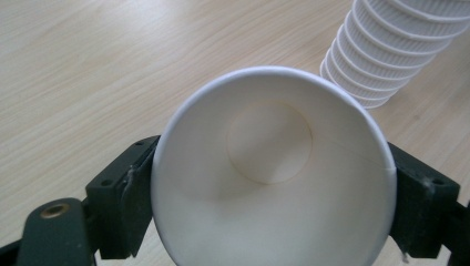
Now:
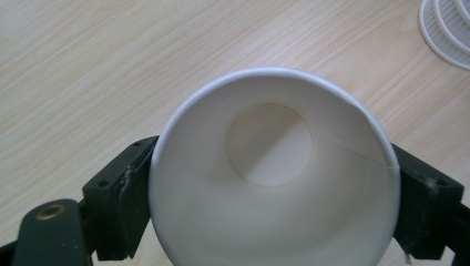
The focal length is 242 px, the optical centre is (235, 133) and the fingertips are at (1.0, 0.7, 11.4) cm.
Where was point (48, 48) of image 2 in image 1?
[32, 90]
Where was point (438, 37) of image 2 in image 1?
[340, 80]
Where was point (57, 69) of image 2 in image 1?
[38, 106]
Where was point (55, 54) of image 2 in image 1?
[39, 95]
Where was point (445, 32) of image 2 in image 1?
[344, 77]
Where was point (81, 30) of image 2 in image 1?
[65, 77]
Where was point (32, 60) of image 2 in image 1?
[16, 99]
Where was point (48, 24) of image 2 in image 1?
[36, 73]
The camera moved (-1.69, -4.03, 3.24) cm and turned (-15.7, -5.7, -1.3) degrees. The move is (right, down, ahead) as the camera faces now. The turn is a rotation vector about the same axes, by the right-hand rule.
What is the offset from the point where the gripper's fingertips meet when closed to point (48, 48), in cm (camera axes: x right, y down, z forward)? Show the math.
Match in image 1: (32, 90)
Lens distortion: small
Corrected for the turn = (32, 90) rotated by (15.7, 5.7, 1.3) degrees = (56, 18)
Parallax in y = 18 - 48 = -30 px
Pixels from centre = 18 - 133 = -115 px
Depth = (focal length · move down - pixels from centre · move ahead) / parallax = (242 · (-4.03) - (-115) · 3.24) / (-30) = (-975.26 - (-372.6)) / (-30) = -602.66 / (-30) = 20.1 cm
Right of the camera ≈ -15.8 cm
Down from the camera ≈ -7.2 cm
From the fingertips = (right, down, depth) - fingertips = (-15.8, -7.2, 20.1) - (1.0, 0.7, 11.4) = (-16.8, -7.9, 8.7) cm
Would the fingertips close on that exact spot? no
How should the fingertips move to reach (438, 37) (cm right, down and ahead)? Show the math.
Match in image 1: (340, 80)
Lens distortion: small
Corrected for the turn = (340, 80) rotated by (15.7, 5.7, 1.3) degrees = (386, 2)
Parallax in x = 386 - 438 = -52 px
Pixels from centre = 386 - 235 = 151 px
Depth = (focal length · move right - pixels from centre · move ahead) / parallax = (242 · (-1.69) - 151 · 3.24) / (-52) = (-408.98 - 489.24) / (-52) = -898.22 / (-52) = 17.3 cm
Right of the camera ≈ 14.7 cm
Down from the camera ≈ -7.0 cm
From the fingertips = (right, down, depth) - fingertips = (14.7, -7.0, 17.3) - (1.0, 0.7, 11.4) = (13.7, -7.7, 5.9) cm
Would the fingertips close on that exact spot? no
